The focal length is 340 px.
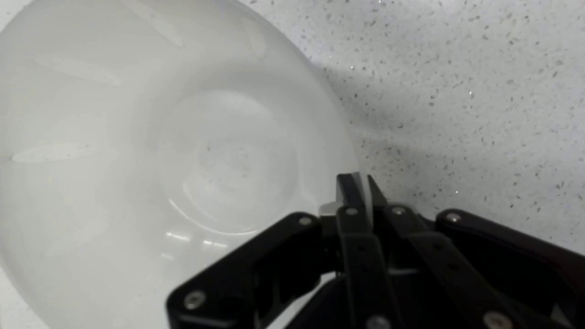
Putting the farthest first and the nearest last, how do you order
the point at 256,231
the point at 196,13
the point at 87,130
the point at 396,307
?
1. the point at 256,231
2. the point at 87,130
3. the point at 196,13
4. the point at 396,307

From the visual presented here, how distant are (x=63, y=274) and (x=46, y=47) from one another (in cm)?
12.5

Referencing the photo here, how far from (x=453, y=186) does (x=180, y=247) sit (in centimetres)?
20.2

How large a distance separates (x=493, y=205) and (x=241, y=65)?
20.4 cm

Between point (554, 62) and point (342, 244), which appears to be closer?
point (342, 244)

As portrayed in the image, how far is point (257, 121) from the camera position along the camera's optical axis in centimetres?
22.3

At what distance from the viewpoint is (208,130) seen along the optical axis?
0.744ft

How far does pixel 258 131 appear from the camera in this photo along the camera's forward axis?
225 mm

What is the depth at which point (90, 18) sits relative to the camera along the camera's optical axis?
0.482ft

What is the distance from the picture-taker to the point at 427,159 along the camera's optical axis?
0.797 ft

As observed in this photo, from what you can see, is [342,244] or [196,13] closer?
[342,244]

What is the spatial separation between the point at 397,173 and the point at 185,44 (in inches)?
6.61

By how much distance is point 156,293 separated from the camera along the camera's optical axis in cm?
21.9

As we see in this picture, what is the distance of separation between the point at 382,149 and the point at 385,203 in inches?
4.47

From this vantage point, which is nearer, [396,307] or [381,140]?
[396,307]

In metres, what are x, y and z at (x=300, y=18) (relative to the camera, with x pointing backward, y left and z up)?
(-0.222, -0.004, 0.097)

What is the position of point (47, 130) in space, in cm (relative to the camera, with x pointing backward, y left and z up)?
(-18.2, 13.4, 1.9)

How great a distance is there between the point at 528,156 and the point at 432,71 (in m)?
0.09

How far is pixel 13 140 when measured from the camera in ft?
0.56

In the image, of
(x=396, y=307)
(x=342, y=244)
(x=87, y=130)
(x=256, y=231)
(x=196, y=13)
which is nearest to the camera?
(x=396, y=307)

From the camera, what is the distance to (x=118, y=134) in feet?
0.69

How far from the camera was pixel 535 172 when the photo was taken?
23.4cm

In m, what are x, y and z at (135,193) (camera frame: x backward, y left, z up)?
(-0.226, 0.107, -0.019)
